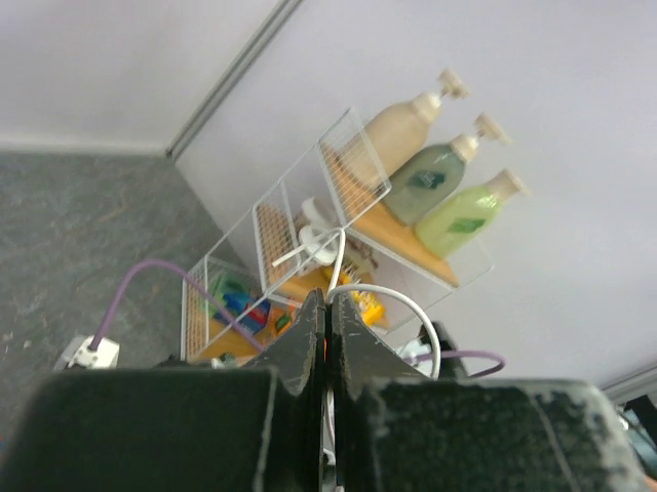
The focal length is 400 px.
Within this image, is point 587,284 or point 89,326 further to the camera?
point 587,284

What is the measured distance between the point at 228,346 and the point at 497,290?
0.539 meters

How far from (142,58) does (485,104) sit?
65.4cm

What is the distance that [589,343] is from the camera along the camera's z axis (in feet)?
2.424

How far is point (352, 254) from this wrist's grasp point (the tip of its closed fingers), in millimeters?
619

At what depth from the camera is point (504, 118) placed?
73.8 cm

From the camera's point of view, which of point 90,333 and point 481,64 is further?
point 481,64

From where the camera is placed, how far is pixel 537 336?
0.777 metres

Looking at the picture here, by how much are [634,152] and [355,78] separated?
528mm

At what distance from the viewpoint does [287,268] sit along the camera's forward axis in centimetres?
64.6

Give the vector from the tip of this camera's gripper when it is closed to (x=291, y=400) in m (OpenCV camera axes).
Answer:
(-0.002, -0.003, -0.106)

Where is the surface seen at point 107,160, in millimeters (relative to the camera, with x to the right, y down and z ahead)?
(-491, -187, 860)

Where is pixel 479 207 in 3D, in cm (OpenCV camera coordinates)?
(23.5, -6.4, 65.1)

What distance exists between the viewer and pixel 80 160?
0.808m

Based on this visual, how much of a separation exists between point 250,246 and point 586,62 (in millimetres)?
772

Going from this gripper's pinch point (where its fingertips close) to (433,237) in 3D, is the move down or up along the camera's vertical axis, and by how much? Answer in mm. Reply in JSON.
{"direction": "up", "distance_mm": 36}

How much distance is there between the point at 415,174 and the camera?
63.7 cm

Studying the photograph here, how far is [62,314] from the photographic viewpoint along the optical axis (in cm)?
60.3

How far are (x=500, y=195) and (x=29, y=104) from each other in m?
0.810

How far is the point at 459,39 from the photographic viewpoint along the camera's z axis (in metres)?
0.748

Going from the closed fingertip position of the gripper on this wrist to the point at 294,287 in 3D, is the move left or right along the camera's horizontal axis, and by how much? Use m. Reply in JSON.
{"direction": "left", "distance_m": 0.062}

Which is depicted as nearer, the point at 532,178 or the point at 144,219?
the point at 532,178

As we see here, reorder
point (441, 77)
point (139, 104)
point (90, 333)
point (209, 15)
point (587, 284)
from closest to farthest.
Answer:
point (441, 77)
point (90, 333)
point (587, 284)
point (209, 15)
point (139, 104)

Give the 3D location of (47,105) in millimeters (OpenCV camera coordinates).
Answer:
(-512, -253, 710)

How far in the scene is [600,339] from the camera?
73.1 centimetres

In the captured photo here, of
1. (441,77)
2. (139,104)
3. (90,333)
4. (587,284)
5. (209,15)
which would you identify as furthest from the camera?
(139,104)

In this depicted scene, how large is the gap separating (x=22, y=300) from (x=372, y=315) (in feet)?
1.754
